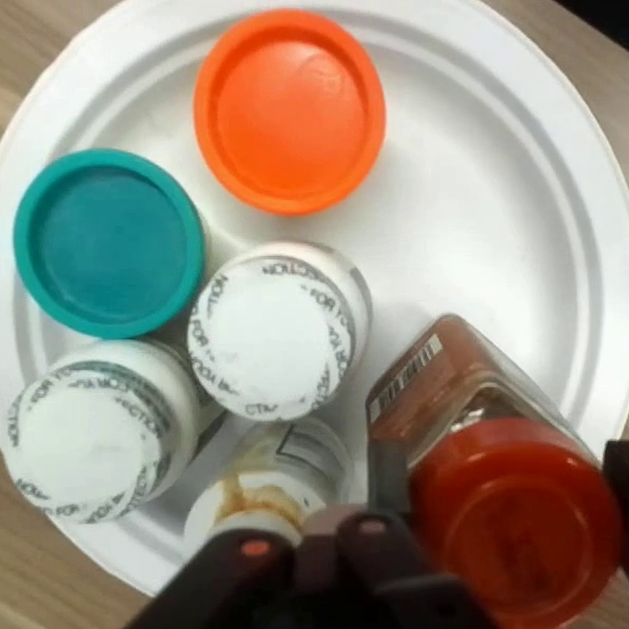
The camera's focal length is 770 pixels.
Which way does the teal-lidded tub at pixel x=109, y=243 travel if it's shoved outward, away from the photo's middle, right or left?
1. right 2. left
2
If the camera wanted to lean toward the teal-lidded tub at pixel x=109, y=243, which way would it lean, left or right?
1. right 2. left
2
